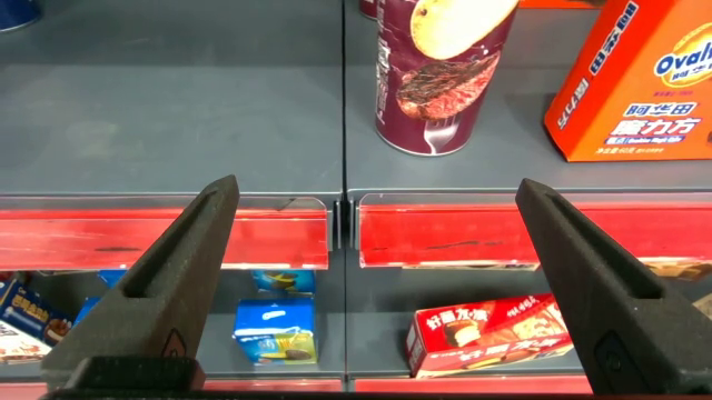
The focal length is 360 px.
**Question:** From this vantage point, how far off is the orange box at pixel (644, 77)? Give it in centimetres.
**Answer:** Somewhere near 18.3 centimetres.

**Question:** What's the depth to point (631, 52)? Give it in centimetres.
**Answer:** Roughly 17.7 centimetres from the viewpoint.

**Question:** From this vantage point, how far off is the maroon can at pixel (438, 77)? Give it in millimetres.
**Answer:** 192 millimetres.

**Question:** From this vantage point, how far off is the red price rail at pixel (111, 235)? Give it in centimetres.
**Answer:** The camera is 21.6 centimetres from the red price rail at pixel (111, 235).

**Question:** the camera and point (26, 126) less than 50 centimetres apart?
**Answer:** yes

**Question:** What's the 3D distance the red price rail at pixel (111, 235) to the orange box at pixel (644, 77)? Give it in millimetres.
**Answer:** Roughly 307 millimetres in a straight line.

